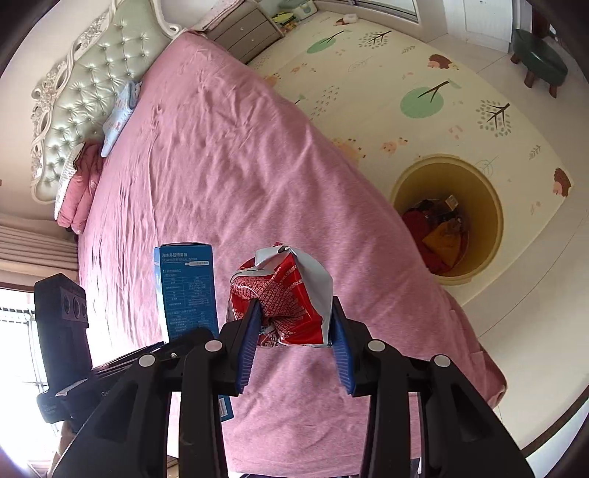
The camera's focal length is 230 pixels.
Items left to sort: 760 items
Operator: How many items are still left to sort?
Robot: There are 760 items left to sort.
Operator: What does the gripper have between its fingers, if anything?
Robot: A crumpled red and white packet
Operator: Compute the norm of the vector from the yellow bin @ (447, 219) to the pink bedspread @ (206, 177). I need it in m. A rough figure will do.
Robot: 0.68 m.
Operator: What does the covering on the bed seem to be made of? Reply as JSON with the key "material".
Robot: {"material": "fabric"}
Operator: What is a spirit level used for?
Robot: A spirit level is used to check whether a surface is perfectly horizontal or vertical.
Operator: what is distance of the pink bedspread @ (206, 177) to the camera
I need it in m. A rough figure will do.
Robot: 0.38 m.
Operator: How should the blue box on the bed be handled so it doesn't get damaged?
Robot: Grip it gently, without crushing it
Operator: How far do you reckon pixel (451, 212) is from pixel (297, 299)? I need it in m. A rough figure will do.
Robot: 0.71 m.
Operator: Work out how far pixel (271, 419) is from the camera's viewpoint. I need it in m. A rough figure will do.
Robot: 0.24 m.
